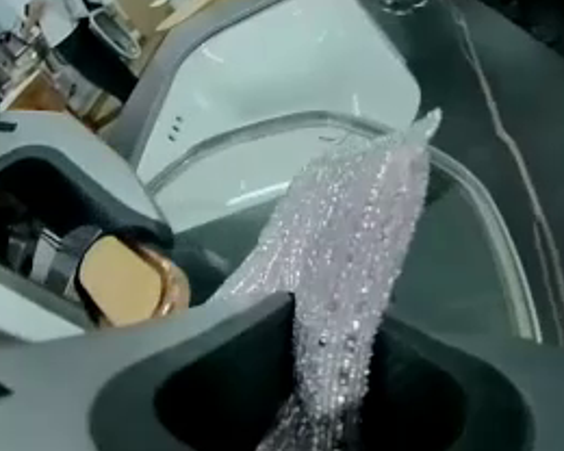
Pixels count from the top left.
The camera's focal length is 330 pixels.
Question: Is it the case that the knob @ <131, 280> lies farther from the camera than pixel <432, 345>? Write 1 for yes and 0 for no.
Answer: 1

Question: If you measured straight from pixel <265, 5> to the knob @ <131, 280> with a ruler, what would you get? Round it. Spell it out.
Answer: fifty-three centimetres

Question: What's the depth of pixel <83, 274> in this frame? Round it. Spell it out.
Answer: fourteen centimetres

